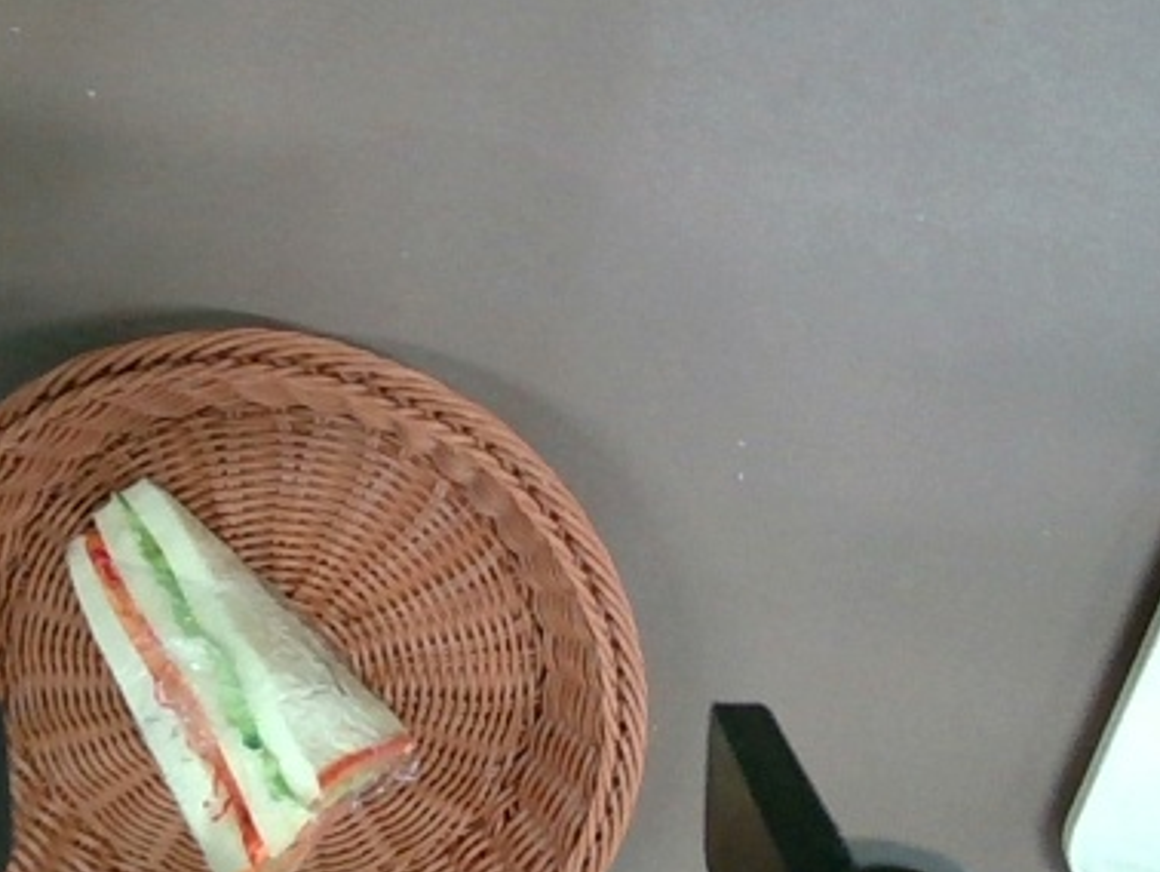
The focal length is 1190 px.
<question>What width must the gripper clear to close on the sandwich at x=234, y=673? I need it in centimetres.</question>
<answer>7.0 centimetres.</answer>
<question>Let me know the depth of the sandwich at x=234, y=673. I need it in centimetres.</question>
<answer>39.7 centimetres.</answer>
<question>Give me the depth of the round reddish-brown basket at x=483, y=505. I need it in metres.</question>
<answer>0.464 metres.</answer>
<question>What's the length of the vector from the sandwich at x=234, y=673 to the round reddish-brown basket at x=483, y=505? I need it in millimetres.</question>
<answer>118 millimetres.</answer>
